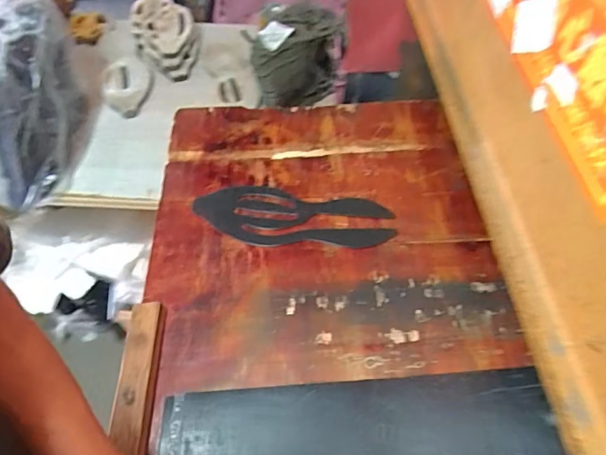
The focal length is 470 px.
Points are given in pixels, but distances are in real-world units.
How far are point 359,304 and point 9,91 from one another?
0.589 metres

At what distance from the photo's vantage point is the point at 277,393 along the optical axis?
19.61 inches

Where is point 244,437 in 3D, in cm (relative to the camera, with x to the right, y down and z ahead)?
(-5.9, 21.2, 47.5)

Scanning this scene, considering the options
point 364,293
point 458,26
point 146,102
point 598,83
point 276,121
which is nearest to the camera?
point 598,83

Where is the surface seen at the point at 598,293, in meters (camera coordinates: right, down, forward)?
(0.247, 0.055, 0.387)

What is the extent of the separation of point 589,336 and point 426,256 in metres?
0.225

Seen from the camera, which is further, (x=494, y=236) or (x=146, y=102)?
(x=146, y=102)

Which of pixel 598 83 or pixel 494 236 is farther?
pixel 494 236

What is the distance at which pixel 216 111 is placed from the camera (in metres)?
0.770

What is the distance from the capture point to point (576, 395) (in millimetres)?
405

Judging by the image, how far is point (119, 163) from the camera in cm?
89.2

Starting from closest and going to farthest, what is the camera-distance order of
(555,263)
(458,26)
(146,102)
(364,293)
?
(555,263) < (364,293) < (458,26) < (146,102)

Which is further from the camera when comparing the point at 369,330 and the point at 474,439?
the point at 369,330

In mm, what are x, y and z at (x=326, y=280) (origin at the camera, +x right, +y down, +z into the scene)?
(29, 66, 584)

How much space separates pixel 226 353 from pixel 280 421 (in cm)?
9.8

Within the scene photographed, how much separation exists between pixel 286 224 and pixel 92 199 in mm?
416

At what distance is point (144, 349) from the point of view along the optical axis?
0.514 m

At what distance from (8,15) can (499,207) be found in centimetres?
77.1

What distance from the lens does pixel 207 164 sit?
708mm

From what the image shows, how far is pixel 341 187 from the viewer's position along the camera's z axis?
2.159 feet

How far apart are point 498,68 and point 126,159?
0.676m

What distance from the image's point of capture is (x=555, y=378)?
42.1 centimetres

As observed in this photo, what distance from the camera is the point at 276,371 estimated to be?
1.701 ft
